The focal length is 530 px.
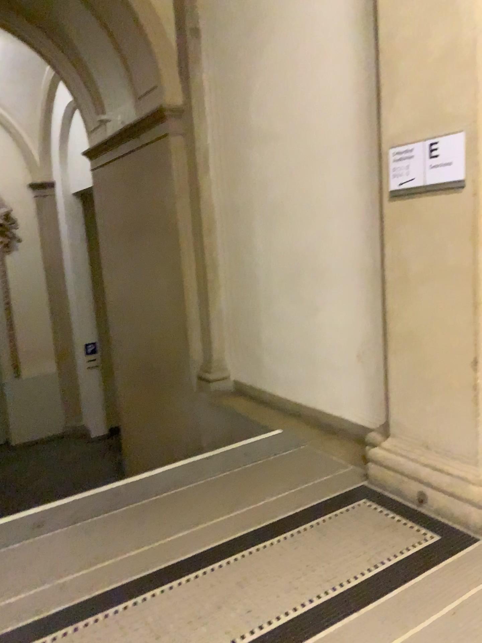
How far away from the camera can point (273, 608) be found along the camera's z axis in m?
2.06

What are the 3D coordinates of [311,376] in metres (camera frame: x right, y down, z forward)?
(0.53, 0.46, 3.96)

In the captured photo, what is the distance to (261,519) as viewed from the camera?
8.84 ft

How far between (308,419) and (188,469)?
3.67 feet

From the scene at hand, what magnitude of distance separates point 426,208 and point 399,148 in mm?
335

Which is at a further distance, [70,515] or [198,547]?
[70,515]

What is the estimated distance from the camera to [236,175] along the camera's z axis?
4.45 m

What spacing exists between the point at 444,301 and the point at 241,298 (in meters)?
2.33

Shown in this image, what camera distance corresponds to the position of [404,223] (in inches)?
106

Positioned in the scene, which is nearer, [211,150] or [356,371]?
[356,371]

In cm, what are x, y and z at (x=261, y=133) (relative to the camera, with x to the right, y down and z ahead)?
(16, -139, 409)

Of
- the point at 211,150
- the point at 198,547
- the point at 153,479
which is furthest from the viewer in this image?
the point at 211,150

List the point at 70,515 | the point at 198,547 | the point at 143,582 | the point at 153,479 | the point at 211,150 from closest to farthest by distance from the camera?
the point at 143,582 < the point at 198,547 < the point at 70,515 < the point at 153,479 < the point at 211,150

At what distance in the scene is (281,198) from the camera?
400 cm

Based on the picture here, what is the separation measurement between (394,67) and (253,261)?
208 centimetres

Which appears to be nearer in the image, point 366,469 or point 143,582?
point 143,582

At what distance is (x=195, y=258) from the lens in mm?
4906

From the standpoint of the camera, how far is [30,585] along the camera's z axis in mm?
2299

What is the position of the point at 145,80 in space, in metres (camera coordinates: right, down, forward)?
(-0.84, -2.09, 4.77)

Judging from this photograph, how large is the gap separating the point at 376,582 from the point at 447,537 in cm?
47

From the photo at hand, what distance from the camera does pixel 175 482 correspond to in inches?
126

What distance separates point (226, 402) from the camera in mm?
4738

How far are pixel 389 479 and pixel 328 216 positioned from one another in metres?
1.72
